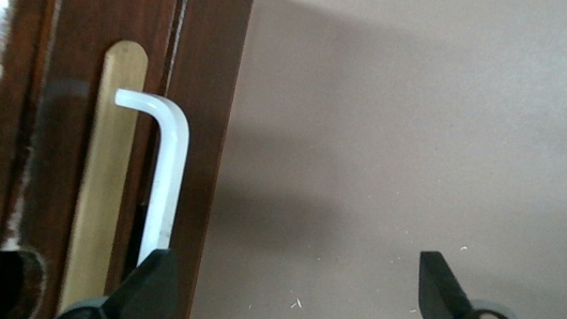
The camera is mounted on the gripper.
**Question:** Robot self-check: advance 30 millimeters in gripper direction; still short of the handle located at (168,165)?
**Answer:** nope

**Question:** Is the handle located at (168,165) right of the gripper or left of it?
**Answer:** left

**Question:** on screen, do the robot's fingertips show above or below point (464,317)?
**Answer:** above

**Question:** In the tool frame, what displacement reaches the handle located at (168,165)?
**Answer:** left 55 millimeters, then up 41 millimeters, then forward 13 millimeters

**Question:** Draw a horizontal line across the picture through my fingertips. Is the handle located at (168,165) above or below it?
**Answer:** above

